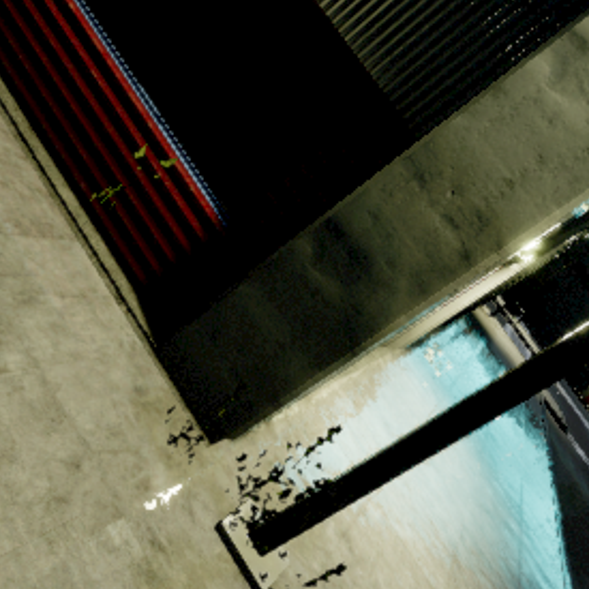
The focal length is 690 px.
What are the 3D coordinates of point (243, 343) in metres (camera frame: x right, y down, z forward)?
(-0.41, 0.39, 5.29)

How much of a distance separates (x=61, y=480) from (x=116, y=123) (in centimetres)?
337

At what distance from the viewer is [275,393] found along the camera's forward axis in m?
5.21

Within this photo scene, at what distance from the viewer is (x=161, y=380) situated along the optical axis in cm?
507

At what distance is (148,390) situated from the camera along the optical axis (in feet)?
15.8

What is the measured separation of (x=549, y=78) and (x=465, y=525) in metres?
6.62

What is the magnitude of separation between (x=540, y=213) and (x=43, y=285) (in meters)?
3.34

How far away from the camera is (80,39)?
5951mm

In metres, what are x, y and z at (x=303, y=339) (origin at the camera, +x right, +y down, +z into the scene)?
(0.05, 0.35, 5.14)

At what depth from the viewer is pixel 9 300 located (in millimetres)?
4142

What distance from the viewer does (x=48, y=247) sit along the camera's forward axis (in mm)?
4892

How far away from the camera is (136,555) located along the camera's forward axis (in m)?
3.68

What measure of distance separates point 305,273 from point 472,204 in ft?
4.16

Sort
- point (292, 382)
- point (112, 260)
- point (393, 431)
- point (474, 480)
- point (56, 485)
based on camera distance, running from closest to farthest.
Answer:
point (56, 485), point (292, 382), point (112, 260), point (393, 431), point (474, 480)

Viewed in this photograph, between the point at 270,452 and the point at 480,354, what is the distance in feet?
61.1

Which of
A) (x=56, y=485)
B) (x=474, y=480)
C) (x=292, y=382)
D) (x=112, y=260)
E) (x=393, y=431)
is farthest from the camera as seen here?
(x=474, y=480)

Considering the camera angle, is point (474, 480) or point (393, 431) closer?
point (393, 431)

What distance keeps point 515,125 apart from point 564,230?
316 inches

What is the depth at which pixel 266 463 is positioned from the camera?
564cm

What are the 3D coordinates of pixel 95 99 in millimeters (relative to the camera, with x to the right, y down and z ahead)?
(-1738, -1675, 5914)

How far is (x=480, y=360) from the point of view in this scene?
874 inches

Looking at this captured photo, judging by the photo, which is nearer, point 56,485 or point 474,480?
point 56,485
